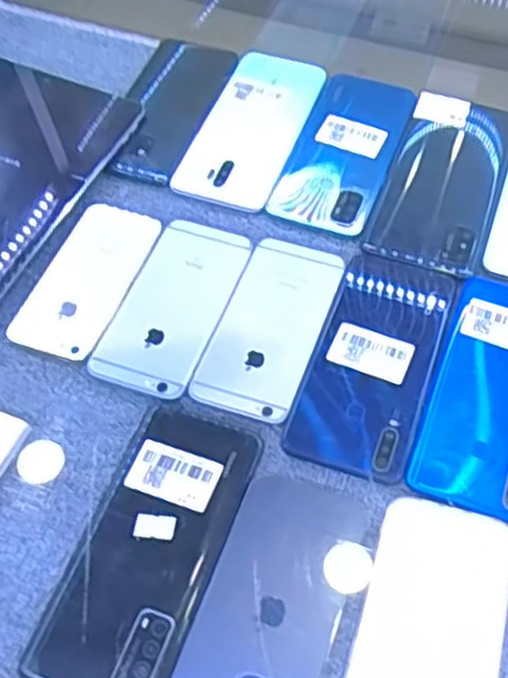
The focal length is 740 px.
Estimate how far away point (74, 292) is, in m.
0.50
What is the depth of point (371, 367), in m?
0.47
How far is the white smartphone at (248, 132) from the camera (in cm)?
58.9
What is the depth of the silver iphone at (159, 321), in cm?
50.3
